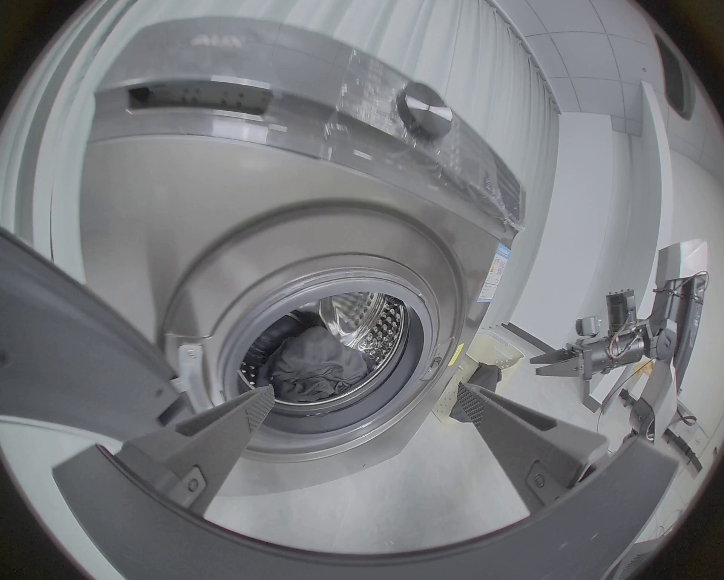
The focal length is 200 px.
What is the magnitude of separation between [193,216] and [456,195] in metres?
0.26

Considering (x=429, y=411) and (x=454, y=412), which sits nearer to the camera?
(x=429, y=411)

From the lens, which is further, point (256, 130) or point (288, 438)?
point (288, 438)

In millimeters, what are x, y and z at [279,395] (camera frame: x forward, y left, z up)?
(349, 167, -216)

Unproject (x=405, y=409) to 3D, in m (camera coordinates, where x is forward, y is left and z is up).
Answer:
(0.377, -0.094, -0.260)

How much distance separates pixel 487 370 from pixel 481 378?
34mm

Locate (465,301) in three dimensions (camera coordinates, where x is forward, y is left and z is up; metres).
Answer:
(0.304, -0.173, -0.020)

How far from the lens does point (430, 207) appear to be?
0.638 ft

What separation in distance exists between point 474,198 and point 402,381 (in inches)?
12.93

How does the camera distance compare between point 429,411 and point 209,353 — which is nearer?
point 209,353

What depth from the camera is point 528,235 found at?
147.7cm

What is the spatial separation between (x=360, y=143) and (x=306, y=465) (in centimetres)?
53.0

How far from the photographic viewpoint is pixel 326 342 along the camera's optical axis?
17.49 inches

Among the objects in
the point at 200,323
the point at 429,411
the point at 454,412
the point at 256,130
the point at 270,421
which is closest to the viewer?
the point at 256,130

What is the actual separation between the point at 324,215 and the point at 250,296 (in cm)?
10.0

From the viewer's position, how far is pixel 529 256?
1674mm

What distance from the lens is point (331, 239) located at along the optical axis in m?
0.18

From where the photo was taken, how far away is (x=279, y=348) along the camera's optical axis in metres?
0.44

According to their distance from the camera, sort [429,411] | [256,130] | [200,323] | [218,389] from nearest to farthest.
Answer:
[256,130]
[200,323]
[218,389]
[429,411]

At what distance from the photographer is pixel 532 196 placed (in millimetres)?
1288

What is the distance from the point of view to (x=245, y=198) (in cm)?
12.4

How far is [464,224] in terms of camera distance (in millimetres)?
227

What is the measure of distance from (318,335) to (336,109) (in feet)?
1.40
